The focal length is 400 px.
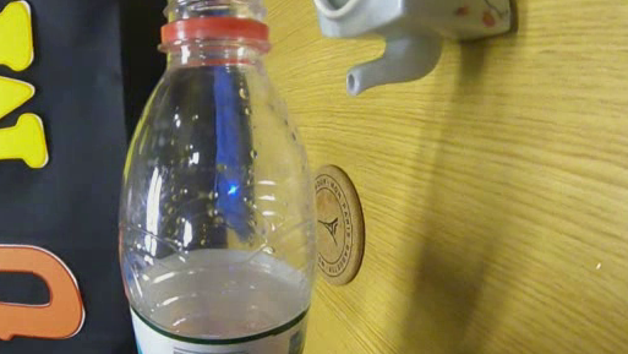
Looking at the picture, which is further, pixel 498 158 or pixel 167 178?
pixel 498 158

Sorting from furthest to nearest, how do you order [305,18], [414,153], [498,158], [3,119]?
[3,119], [305,18], [414,153], [498,158]

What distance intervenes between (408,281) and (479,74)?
125 millimetres

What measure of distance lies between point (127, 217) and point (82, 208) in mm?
611

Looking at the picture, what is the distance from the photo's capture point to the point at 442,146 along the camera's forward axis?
7.18 inches

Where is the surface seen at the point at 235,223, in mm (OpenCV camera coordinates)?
(-19, 13, 92)

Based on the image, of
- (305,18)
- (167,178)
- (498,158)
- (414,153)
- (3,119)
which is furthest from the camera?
(3,119)

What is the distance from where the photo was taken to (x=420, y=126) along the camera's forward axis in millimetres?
196

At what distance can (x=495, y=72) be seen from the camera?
146mm

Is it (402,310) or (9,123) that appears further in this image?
(9,123)

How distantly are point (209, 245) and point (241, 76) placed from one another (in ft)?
0.167

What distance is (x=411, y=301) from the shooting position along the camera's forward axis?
0.653 ft

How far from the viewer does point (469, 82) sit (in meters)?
0.160

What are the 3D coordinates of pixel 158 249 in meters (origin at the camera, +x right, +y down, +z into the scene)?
(-0.038, 0.020, 0.090)

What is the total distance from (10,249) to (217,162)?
29.35 inches

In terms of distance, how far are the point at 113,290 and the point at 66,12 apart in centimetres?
58.7

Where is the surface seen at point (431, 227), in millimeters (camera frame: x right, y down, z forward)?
(60, 27, 190)

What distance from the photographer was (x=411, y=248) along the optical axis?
203mm

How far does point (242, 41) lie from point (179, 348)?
0.096 meters

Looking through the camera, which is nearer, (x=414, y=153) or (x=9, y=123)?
(x=414, y=153)

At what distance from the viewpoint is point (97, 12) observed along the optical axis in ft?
1.676

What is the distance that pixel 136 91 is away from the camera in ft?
1.849

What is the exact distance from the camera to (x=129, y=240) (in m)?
0.093
